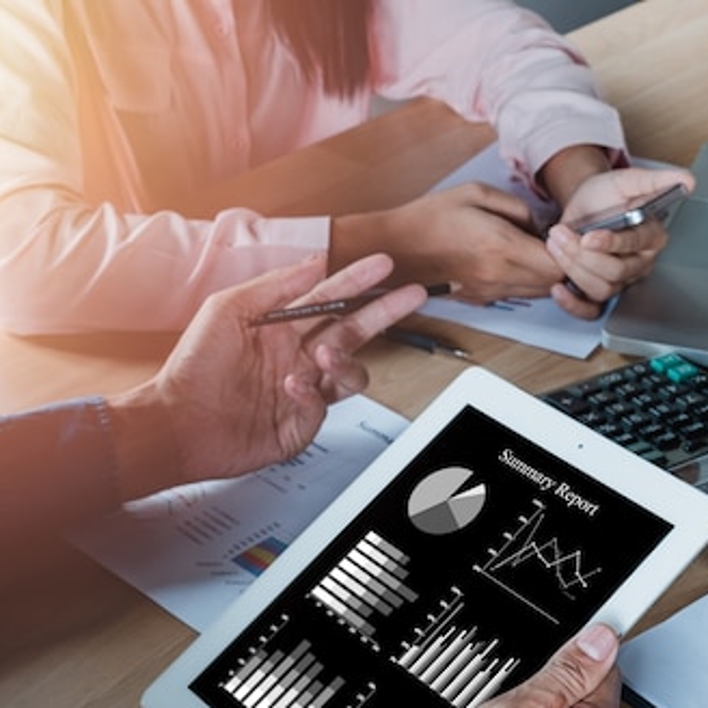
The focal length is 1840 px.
- If I'm looking through this camera, how far away is the calculator, in cm? Reply in plain English.
- The camera's distance to the calculator comes out to 95.8 centimeters.
- Which of the two, the pen located at (337, 305) or the tablet located at (419, 611), is further from the camera? Reply in plain English.
- Of the two, the pen located at (337, 305) and the tablet located at (419, 611), the farther is the pen.
- am i right that point (417, 141) is further from camera than point (208, 456)
- Yes.
- What distance separates the printed chart document located at (236, 516) from the camera, in cm? Reply in plain English.
- The camera sees the printed chart document located at (236, 516) at a depth of 95.4 centimeters.
